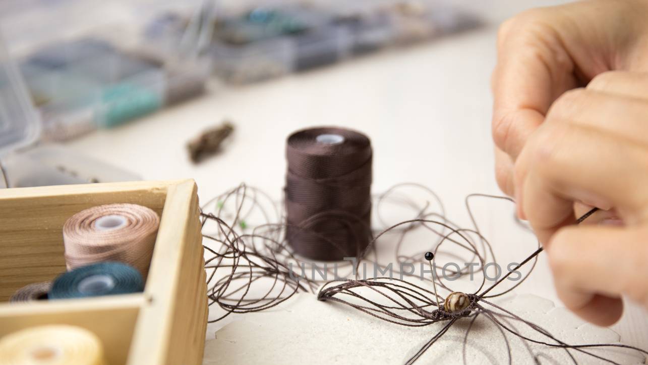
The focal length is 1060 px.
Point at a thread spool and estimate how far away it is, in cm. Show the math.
Pixel: (329, 192)
Edge pixels: (329, 127), (329, 260)
Apparent span = 260 − 127 = 133 px
Real span ≈ 6.1 cm
Depth = focal length × real span / apparent span = 1060 × 6.1 / 133 = 48.6 cm
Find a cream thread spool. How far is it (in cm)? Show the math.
Pixel: (111, 236)
Edge pixels: (64, 241), (157, 231)
Apparent span = √((157 − 64)² + (241 − 231)²) = 94 px
Real span ≈ 3.4 cm
Depth = focal length × real span / apparent span = 1060 × 3.4 / 94 = 38.3 cm
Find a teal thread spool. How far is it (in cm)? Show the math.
Pixel: (97, 281)
Edge pixels: (51, 288), (141, 276)
Apparent span = √((141 − 51)² + (288 − 276)²) = 91 px
Real span ≈ 3.2 cm
Depth = focal length × real span / apparent span = 1060 × 3.2 / 91 = 37.3 cm
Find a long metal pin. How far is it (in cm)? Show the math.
Pixel: (433, 281)
Edge pixels: (428, 251), (438, 308)
Apparent span = √((438 − 428)² + (308 − 251)²) = 58 px
Real span ≈ 2.5 cm
Depth = focal length × real span / apparent span = 1060 × 2.5 / 58 = 45.7 cm
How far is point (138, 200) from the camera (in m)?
0.412
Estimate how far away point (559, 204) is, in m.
0.376
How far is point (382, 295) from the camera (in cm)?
44.2
